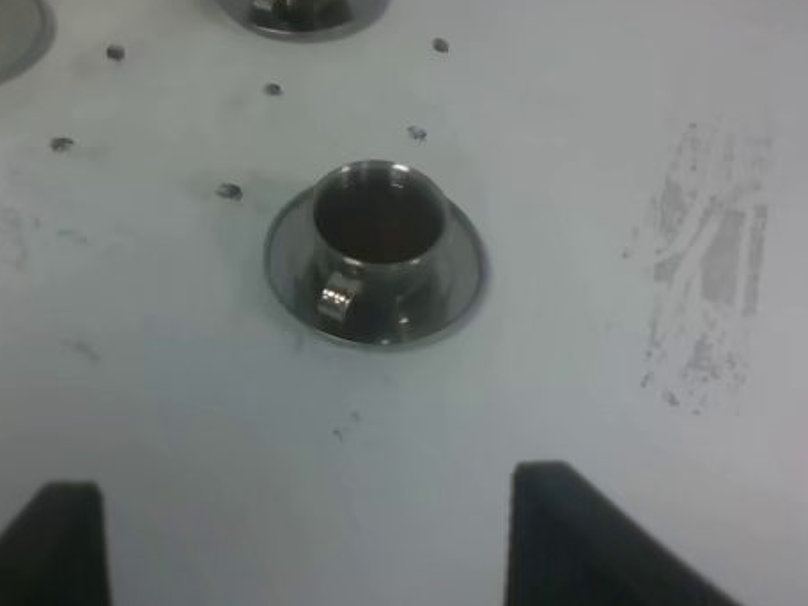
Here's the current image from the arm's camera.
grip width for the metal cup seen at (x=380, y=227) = 5.2 centimeters
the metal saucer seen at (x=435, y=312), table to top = 1.5 centimeters
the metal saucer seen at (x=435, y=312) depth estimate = 44.1 centimeters
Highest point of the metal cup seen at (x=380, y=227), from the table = 4.4 centimeters
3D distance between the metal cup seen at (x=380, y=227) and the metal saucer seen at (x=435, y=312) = 4.2 centimeters
